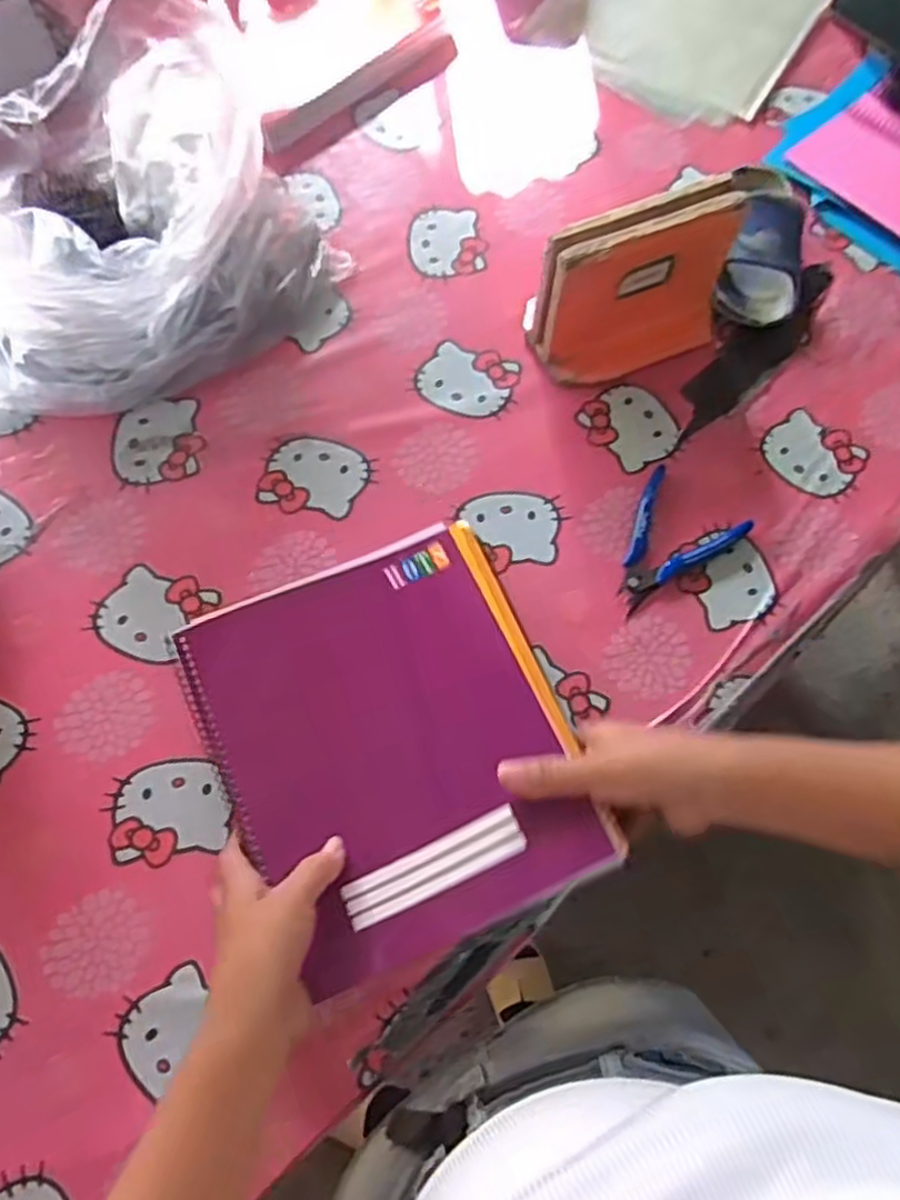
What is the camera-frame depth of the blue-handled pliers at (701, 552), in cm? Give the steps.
Opposite edges: (629, 613), (753, 522)
Actual span across the view ≈ 12.1 cm
Span in pixels = √((753 − 629)² + (613 − 522)²) = 154 px
Focal length ≈ 770 px
Distance from the camera = focal length × actual span ÷ span in pixels = 770 × 12.1 ÷ 154 = 60.5 cm
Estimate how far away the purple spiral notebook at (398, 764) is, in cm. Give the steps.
Opposite edges: (309, 577), (471, 938)
Actual span across the view ≈ 24.7 cm
Span in pixels = √((471 − 309)² + (938 − 577)²) = 396 px
Distance from the camera = focal length × actual span ÷ span in pixels = 770 × 24.7 ÷ 396 = 48.0 cm
